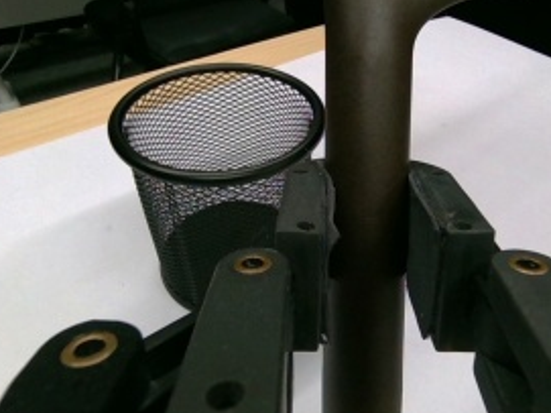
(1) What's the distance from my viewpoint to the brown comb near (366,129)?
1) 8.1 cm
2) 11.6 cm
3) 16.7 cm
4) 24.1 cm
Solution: 1
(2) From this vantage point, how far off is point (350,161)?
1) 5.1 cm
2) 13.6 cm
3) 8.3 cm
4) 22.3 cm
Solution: 3
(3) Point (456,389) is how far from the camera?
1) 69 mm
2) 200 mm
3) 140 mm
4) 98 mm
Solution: 2
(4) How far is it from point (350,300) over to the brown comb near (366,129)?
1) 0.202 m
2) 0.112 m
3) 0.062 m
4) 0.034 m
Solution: 4
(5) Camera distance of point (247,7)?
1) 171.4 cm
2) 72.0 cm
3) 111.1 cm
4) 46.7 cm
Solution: 3
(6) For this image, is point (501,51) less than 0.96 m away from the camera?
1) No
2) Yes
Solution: 2
